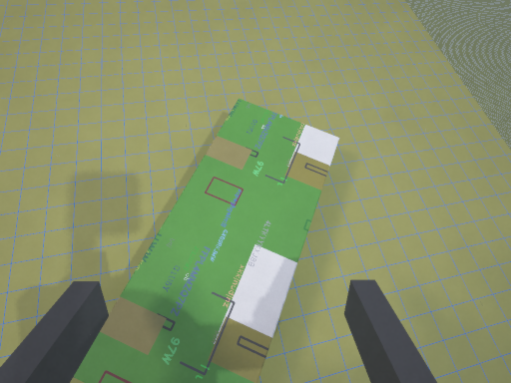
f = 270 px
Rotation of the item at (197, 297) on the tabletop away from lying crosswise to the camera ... 68°
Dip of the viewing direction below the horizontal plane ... 65°
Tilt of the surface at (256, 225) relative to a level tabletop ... 0°
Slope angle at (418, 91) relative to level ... 0°
